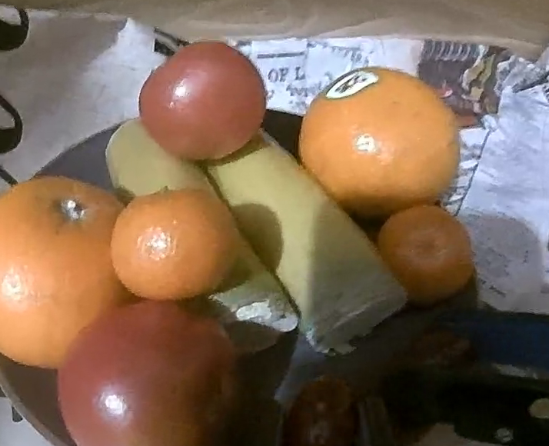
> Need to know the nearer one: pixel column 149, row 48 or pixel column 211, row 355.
pixel column 211, row 355
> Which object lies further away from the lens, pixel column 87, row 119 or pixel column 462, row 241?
pixel column 87, row 119
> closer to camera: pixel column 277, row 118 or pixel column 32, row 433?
pixel column 32, row 433
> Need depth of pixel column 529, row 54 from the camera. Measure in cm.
36.8
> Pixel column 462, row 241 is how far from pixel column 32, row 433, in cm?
16.6
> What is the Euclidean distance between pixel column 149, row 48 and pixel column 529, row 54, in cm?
32.8
